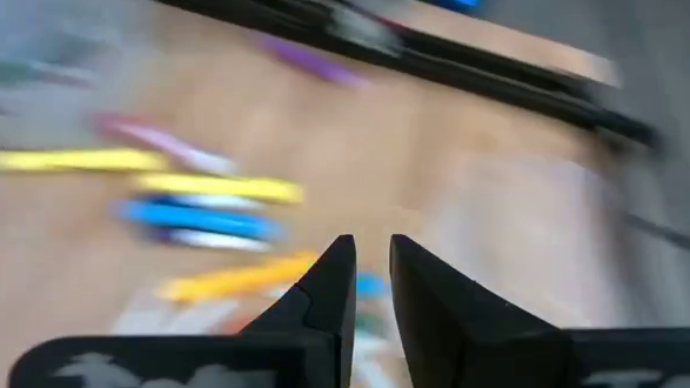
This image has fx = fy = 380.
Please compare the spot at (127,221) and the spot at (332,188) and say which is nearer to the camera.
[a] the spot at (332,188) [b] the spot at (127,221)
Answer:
b
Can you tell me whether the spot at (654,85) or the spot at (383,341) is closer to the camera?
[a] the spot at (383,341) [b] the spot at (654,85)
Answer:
a
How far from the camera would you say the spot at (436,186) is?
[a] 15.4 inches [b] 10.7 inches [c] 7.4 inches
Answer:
a
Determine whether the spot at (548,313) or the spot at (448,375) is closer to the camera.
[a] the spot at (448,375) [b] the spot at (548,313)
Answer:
a
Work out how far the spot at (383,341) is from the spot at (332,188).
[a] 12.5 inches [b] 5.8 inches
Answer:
b
